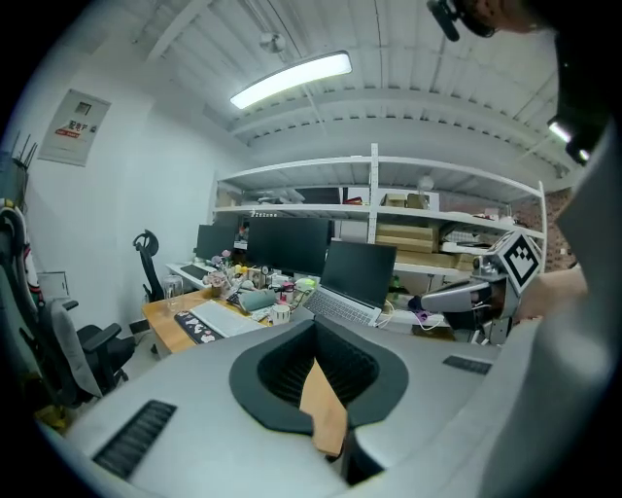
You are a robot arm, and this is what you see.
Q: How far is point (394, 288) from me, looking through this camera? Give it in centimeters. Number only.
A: 116.0
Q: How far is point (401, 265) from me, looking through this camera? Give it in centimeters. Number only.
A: 98.2
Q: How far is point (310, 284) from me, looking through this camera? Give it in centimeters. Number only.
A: 84.3
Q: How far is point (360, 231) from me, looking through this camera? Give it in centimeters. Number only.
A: 260.6
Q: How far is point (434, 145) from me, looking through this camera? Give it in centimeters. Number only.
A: 135.3
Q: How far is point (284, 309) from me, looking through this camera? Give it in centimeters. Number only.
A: 58.5
